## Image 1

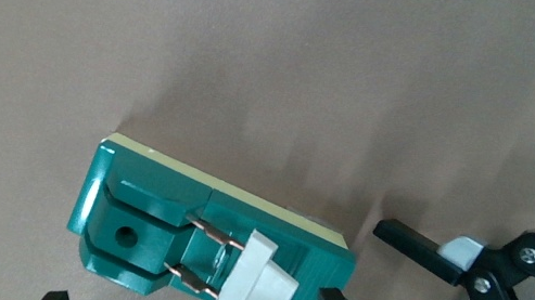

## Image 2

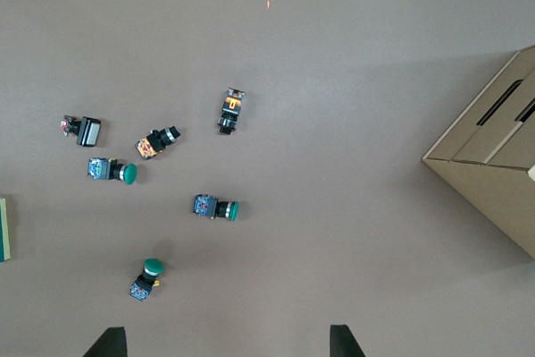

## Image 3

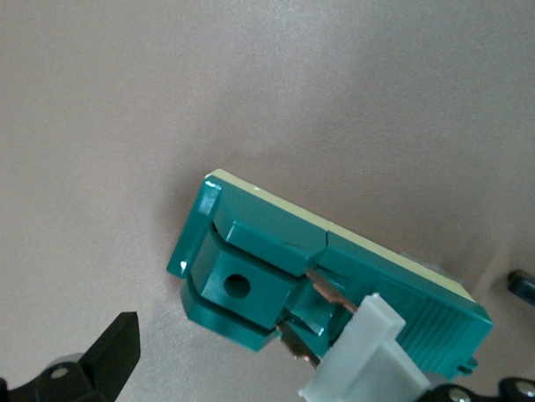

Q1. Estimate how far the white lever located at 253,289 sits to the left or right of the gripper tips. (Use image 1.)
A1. 22mm to the right

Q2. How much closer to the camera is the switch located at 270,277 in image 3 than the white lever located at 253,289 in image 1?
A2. 48mm

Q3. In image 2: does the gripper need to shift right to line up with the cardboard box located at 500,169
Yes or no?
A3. yes

